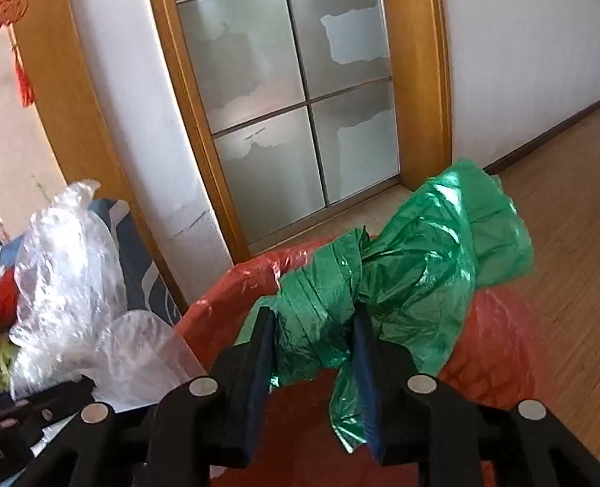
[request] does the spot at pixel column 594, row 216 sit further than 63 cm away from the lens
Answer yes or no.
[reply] yes
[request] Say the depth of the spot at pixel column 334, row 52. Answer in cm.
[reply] 132.8 cm
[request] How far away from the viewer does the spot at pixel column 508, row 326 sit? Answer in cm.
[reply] 22.1 cm
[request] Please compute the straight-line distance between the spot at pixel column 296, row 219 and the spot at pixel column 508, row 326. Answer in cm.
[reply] 143.2 cm
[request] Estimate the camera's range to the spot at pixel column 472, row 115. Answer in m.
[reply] 1.460 m
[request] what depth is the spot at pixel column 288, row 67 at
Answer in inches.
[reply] 50.1 in
